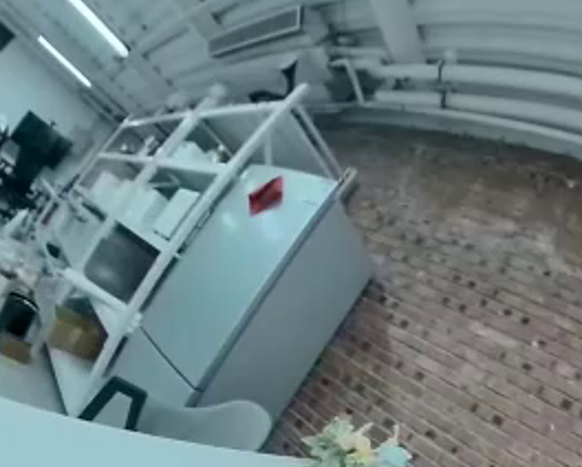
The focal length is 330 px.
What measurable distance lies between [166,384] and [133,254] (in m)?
1.115

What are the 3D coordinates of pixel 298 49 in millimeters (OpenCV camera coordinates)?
(20, -1312, 2385)

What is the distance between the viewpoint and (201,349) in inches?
42.11

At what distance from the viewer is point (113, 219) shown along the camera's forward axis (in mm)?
2118

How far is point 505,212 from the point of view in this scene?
1447 mm

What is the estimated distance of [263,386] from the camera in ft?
3.974

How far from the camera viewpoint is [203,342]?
42.57 inches

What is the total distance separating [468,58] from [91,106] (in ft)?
16.996

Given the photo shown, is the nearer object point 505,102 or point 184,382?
point 184,382

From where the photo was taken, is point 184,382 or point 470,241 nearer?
point 184,382

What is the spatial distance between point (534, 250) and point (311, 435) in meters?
1.315

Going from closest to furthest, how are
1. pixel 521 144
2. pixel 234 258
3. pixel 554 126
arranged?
pixel 234 258
pixel 554 126
pixel 521 144

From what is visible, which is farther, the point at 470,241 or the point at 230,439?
the point at 470,241

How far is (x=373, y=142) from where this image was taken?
2283 millimetres

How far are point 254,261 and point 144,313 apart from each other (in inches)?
22.78

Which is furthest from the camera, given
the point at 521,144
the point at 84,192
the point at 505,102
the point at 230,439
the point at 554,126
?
the point at 84,192

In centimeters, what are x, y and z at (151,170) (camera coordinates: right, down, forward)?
(-89.9, -42.7, 221.5)

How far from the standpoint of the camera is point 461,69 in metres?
1.578

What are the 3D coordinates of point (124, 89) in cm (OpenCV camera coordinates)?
(-245.5, -220.7, 494.2)

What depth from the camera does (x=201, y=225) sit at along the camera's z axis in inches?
58.68

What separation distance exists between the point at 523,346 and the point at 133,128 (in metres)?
3.898

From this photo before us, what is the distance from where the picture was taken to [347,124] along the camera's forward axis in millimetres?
2589

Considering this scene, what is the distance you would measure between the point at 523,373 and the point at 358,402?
697mm
